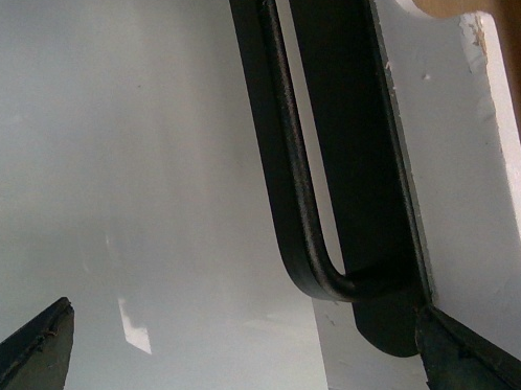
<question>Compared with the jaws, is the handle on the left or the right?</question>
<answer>Horizontally, the handle is offset from the gripper to the right.</answer>
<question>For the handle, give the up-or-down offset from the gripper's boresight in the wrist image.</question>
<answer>In the wrist camera image, the vertical offset of the handle from the gripper's pointing line is 0.5 centimeters up.</answer>
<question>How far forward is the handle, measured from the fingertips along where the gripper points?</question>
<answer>The forward offset of the handle from the gripper's fingertips along the gripper's pointing direction is 1.2 centimeters.</answer>
